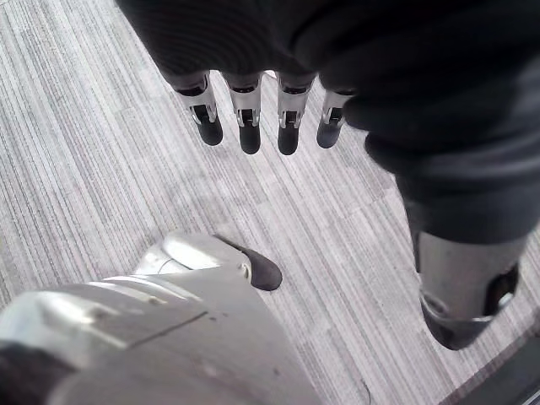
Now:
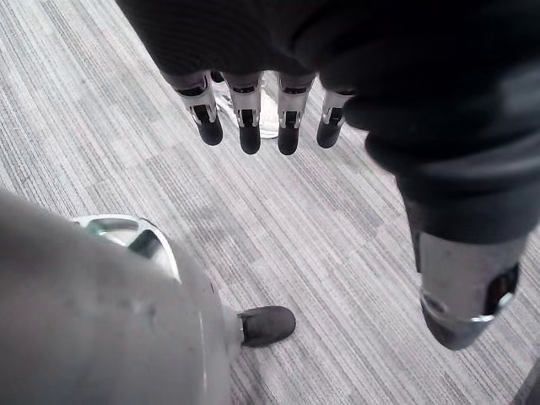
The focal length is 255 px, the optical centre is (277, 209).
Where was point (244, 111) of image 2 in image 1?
on the gripper
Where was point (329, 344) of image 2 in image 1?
[318, 286]
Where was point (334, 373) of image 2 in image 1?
[318, 310]
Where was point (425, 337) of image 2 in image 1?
[410, 296]
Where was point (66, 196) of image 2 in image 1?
[96, 117]
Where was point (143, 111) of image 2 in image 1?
hidden
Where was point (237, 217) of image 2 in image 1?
[250, 159]
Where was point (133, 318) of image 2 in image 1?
moved
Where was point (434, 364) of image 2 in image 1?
[412, 320]
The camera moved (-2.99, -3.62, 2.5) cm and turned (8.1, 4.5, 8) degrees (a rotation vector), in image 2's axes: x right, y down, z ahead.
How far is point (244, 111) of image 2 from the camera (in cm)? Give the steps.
In image 1: it moves with the camera, so can't triangulate
Depth ≈ 15.2 cm
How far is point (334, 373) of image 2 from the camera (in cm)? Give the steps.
In image 1: (318, 310)
Lens distortion: small
Without the rotation = (318, 310) rotated by (-8.1, -4.5, -8) degrees = (317, 347)
Parallax in y = 347 - 373 = -26 px
Pixels from centre = 347 - 209 = 138 px
Depth = (focal length × move down - pixels from centre × move ahead) / parallax = (255 × (-3.62) - 138 × 2.5) / (-26) = (-923.1 - 345) / (-26) = -1268.1 / (-26) = 48.8 cm
